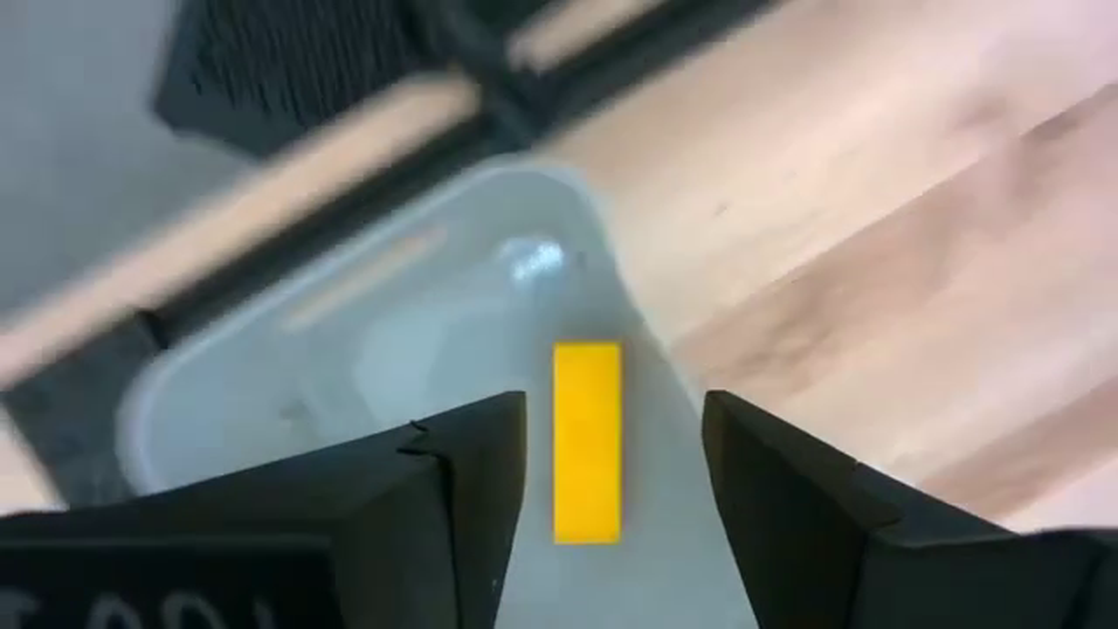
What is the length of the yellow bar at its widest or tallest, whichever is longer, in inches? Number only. 2.9
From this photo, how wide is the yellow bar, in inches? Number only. 1.0
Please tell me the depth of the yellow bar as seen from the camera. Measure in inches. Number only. 8.2
